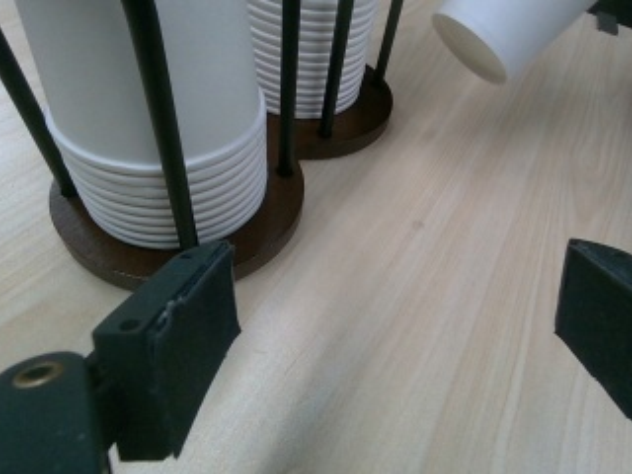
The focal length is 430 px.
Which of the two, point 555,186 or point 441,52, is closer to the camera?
point 555,186

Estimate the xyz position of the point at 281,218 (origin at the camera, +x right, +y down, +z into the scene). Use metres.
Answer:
(-0.015, -0.008, 0.193)

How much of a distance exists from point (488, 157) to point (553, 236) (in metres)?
0.065

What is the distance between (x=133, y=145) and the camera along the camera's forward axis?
138 millimetres

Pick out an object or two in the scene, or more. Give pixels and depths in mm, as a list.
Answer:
- holder [263,228]: 188 mm

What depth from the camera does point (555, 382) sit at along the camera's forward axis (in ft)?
0.549

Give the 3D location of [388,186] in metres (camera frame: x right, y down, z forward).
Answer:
(0.039, -0.027, 0.229)

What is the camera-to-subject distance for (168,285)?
7.9cm

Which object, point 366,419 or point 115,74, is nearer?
point 115,74

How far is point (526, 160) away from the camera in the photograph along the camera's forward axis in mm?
260

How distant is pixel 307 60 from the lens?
8.28 inches

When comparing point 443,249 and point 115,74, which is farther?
point 443,249

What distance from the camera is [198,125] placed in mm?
139

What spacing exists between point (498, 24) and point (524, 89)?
0.143 meters

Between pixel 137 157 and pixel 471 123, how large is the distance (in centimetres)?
21.6

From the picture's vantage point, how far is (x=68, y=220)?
18.1cm

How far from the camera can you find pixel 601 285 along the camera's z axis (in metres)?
0.076

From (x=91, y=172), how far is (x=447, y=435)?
153 mm
